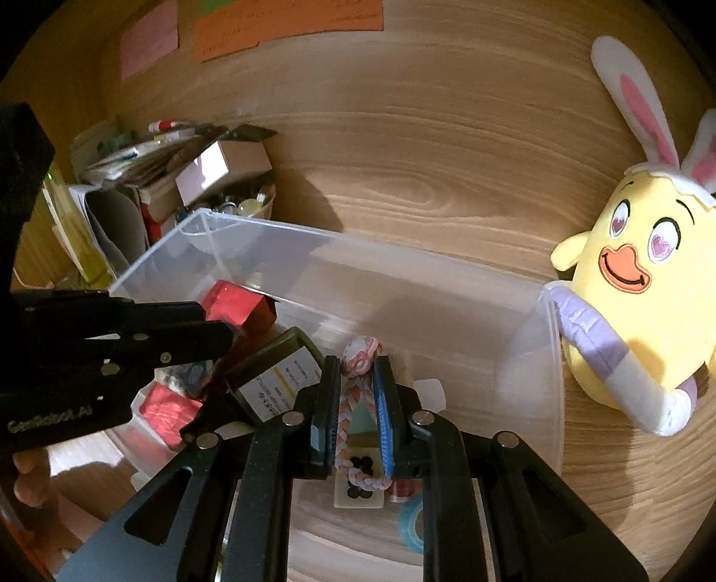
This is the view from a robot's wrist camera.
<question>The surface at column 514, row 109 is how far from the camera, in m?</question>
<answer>0.153</answer>
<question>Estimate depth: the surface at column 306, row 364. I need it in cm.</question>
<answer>13.9</answer>
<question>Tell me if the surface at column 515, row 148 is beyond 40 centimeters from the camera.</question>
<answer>No.</answer>
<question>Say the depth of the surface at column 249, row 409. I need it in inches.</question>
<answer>4.9</answer>
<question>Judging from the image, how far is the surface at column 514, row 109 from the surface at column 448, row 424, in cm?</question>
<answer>22.6</answer>
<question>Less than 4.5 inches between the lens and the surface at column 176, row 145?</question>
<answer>No.</answer>
